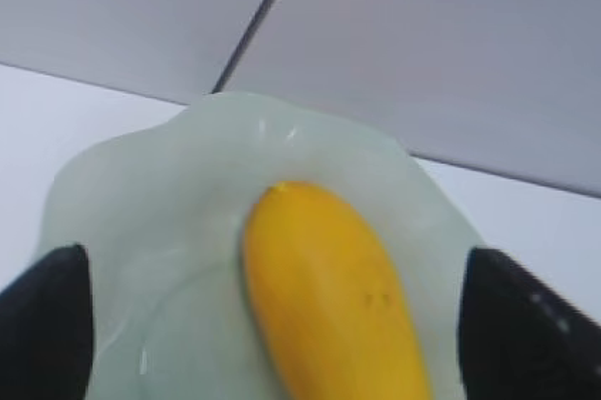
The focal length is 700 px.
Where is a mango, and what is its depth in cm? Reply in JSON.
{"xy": [323, 285], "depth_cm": 28.2}
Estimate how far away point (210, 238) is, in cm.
32.3
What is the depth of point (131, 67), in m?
0.324
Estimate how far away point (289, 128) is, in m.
0.302
